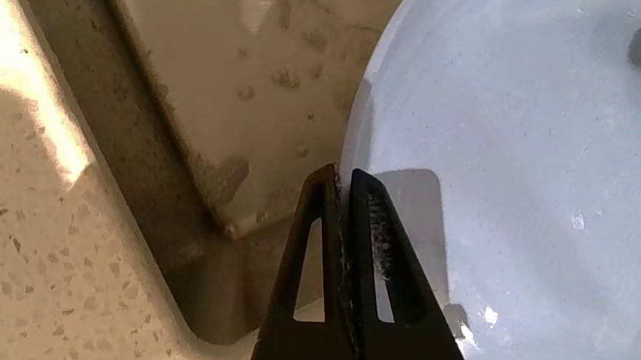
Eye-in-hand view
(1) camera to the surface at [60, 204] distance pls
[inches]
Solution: 5.4 in
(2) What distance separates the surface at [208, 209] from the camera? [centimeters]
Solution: 34.1 cm
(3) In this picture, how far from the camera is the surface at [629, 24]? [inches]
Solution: 6.6 in
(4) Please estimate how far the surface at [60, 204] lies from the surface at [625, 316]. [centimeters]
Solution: 20.5 cm
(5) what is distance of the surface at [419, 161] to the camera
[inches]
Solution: 5.8 in
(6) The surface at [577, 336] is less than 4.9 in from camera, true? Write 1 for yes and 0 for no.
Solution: 0
